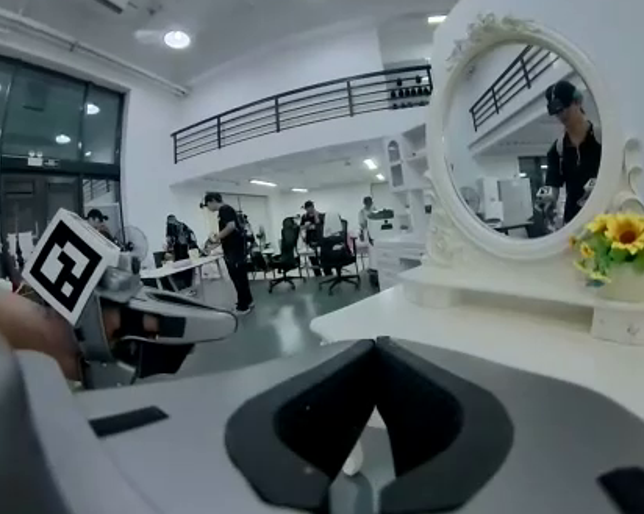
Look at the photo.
Tell me the distance between the camera and the surface at (468, 271). Give it in metres. Round it. Number only.
Answer:
0.6
What's the extra depth of the surface at (174, 224) beyond the surface at (199, 263) in metres? Round it. Number only.
Answer:
1.4
Which is nearer in depth, the surface at (300, 286) or the surface at (269, 177)?
Answer:
surface at (300, 286)
How far back from the lens is the surface at (293, 219) in metres? Round it. Number only.
Answer:
3.8
What distance is the surface at (586, 202) from the camera at in metres? Round it. Number only.
Answer:
0.3
